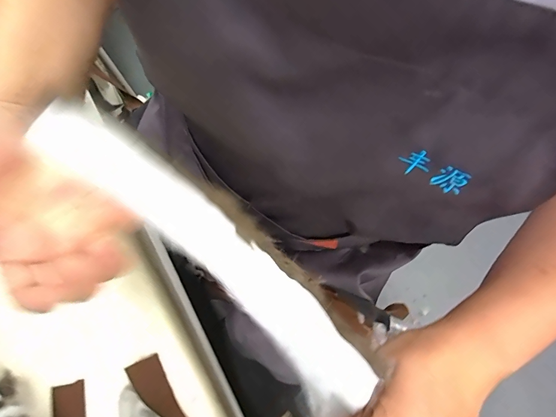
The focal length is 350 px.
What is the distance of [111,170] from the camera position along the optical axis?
0.652 ft

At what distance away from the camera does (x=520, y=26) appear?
0.441ft

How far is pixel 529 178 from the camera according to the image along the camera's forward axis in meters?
0.176

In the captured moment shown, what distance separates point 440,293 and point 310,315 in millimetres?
986

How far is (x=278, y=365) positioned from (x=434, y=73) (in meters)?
0.369

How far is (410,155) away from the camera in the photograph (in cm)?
19.2

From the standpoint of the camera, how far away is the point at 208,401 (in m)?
0.306

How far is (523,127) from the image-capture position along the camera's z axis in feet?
0.537

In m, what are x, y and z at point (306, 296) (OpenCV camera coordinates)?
(0.017, 0.052, 0.204)

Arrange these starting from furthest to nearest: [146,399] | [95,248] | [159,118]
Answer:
[159,118] > [146,399] > [95,248]

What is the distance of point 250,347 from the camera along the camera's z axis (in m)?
0.424

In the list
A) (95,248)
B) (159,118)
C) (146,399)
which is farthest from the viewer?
(159,118)

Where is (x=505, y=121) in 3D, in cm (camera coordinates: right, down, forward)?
(10.8, -4.1, 16.5)

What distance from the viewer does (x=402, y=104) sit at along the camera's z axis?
0.178 meters

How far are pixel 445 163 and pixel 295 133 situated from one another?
87 mm

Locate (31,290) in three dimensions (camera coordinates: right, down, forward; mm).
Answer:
(-137, 45, 193)

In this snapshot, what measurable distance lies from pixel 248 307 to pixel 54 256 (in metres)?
0.122

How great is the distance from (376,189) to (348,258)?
8.74 inches

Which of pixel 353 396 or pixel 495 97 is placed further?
pixel 353 396

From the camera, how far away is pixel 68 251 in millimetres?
216

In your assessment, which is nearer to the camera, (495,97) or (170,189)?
(495,97)

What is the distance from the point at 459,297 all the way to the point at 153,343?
3.158 ft

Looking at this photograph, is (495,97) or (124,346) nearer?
(495,97)
